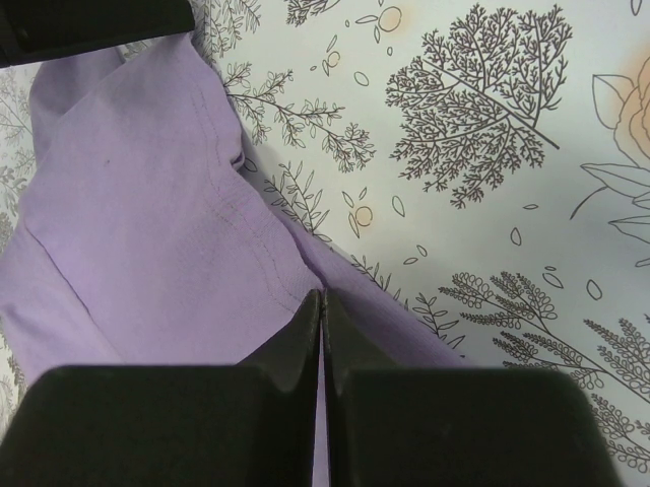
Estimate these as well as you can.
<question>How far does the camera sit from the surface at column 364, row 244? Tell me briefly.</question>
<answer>Approximately 14.8 cm.</answer>
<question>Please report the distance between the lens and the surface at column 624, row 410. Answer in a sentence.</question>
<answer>The camera is 10.5 cm from the surface at column 624, row 410.</answer>
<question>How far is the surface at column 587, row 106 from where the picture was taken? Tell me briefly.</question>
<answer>Estimated at 11.0 cm.</answer>
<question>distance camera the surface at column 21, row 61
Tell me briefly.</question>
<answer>Roughly 14.9 cm from the viewpoint.</answer>
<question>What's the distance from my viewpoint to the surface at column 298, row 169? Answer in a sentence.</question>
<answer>I'd estimate 16.6 cm.</answer>
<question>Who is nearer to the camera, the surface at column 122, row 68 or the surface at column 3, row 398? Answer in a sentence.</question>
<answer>The closer one is the surface at column 122, row 68.</answer>
